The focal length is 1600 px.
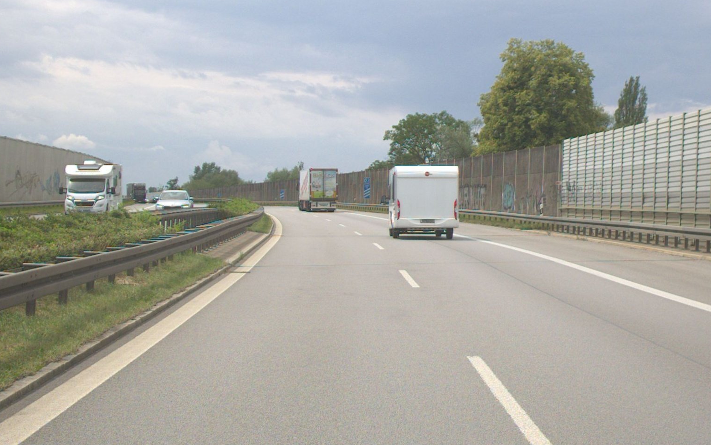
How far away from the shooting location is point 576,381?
537 inches

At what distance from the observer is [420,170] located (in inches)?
2199

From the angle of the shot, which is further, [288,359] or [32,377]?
[288,359]

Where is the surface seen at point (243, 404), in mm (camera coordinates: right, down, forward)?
(-834, 1346, 11946)

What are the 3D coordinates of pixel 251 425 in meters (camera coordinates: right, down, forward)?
(-0.71, 1.37, 10.84)

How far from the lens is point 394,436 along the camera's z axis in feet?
34.1

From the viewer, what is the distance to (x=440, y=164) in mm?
55952

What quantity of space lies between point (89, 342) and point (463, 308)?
8234 millimetres

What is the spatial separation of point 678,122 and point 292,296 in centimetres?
3195

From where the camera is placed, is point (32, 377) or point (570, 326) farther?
point (570, 326)

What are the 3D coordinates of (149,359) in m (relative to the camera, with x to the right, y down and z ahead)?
(-1.92, 1.27, 14.94)

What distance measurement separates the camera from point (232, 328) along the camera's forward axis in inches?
732

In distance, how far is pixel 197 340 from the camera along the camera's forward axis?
668 inches

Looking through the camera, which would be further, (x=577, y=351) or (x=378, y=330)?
(x=378, y=330)

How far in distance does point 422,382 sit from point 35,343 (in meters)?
3.62

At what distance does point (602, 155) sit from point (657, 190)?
39.5ft

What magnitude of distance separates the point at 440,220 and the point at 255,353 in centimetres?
4042

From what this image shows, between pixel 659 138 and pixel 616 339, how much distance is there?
4016 centimetres

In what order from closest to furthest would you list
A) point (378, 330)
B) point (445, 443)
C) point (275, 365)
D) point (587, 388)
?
1. point (445, 443)
2. point (587, 388)
3. point (275, 365)
4. point (378, 330)

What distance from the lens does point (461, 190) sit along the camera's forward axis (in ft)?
183

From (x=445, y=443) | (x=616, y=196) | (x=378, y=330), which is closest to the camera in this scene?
(x=445, y=443)

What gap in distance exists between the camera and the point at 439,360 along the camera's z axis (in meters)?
15.3

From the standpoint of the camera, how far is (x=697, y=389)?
13.2 m
